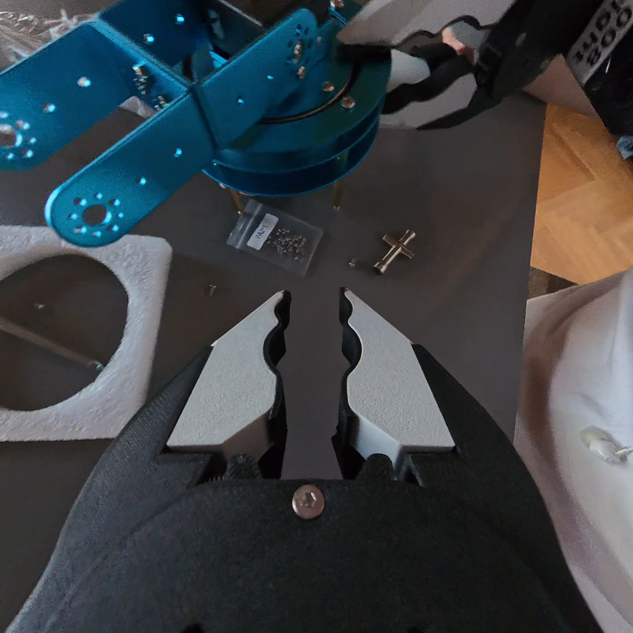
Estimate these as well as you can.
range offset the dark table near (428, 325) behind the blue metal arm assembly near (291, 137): 7 cm
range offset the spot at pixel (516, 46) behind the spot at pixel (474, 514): 11 cm
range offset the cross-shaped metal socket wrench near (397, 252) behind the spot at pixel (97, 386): 6 cm
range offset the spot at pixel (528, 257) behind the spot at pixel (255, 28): 12 cm
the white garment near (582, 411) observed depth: 18 cm
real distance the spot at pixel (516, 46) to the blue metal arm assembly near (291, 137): 16 cm
